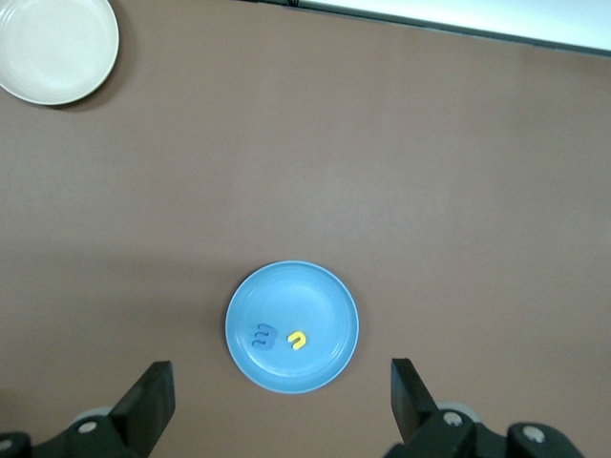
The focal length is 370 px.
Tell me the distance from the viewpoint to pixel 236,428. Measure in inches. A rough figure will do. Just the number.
22
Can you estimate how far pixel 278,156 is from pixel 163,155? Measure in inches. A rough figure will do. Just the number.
7
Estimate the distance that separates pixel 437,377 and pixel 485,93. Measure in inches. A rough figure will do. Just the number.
18
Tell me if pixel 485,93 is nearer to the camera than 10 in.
No.
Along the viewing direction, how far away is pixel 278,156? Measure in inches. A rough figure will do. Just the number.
22
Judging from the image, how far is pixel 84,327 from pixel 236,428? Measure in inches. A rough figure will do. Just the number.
11
